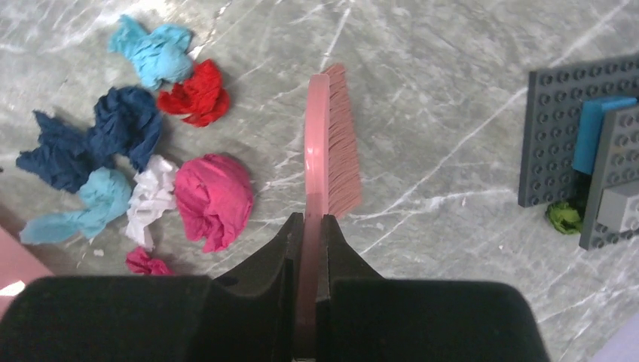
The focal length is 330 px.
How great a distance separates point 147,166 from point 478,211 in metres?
0.29

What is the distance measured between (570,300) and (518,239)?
0.445ft

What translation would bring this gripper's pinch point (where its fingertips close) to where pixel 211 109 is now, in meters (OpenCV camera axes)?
(-0.070, -0.065, 0.068)

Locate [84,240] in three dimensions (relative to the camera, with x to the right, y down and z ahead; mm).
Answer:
(-183, 47, 247)

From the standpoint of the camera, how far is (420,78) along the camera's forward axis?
0.26 metres

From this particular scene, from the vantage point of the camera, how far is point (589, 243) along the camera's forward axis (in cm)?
29.1

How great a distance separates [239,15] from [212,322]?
0.23 m

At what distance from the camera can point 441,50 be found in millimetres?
255

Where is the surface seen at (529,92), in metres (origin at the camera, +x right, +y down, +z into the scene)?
(0.177, -0.075, 0.281)

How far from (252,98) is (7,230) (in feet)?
0.66

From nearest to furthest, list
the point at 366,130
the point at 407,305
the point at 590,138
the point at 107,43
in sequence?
the point at 407,305
the point at 107,43
the point at 366,130
the point at 590,138

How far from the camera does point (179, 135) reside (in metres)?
0.24

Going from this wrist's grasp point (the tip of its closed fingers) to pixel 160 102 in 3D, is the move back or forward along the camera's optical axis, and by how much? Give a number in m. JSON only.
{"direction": "forward", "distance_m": 0.051}

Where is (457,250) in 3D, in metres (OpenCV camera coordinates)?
(0.132, 0.071, 0.326)

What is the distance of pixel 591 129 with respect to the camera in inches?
11.15

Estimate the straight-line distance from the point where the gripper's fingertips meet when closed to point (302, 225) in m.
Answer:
0.02

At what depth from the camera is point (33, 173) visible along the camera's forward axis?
0.21m

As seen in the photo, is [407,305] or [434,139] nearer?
[407,305]

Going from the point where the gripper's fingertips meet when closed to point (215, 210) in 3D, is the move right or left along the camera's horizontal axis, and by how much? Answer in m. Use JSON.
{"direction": "left", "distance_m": 0.068}

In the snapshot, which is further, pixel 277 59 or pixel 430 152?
pixel 430 152

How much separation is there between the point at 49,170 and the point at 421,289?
257mm

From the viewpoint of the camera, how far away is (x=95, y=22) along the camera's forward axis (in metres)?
0.20

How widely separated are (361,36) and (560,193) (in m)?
0.24

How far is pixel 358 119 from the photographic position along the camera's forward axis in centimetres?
26.0

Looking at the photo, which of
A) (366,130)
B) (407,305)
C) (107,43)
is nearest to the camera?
(407,305)

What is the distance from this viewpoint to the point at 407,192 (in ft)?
0.96

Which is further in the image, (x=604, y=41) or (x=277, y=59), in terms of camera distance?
(x=604, y=41)
